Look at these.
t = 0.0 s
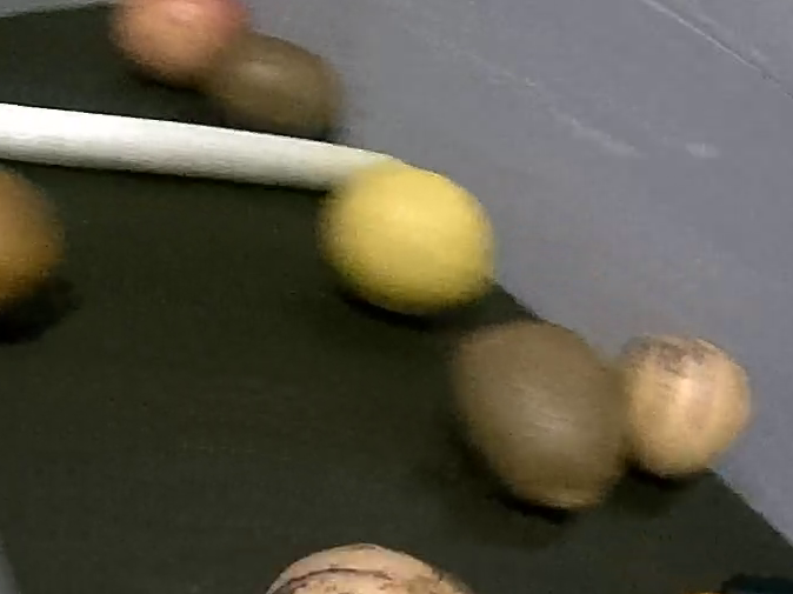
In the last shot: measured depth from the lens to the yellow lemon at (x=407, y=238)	31 cm.
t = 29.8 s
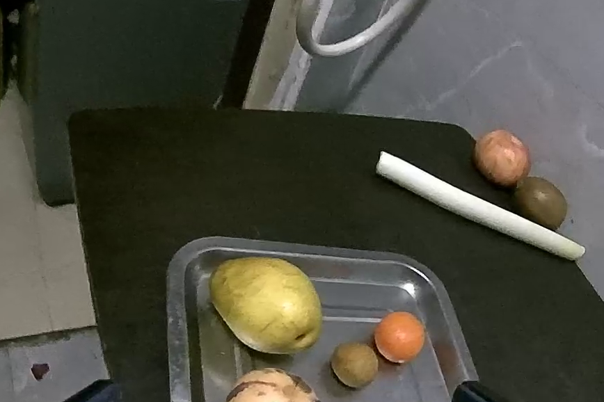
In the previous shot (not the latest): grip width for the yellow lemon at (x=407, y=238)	7 cm.
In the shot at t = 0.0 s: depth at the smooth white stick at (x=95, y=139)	34 cm.
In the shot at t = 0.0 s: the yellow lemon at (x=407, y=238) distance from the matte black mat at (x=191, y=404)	10 cm.
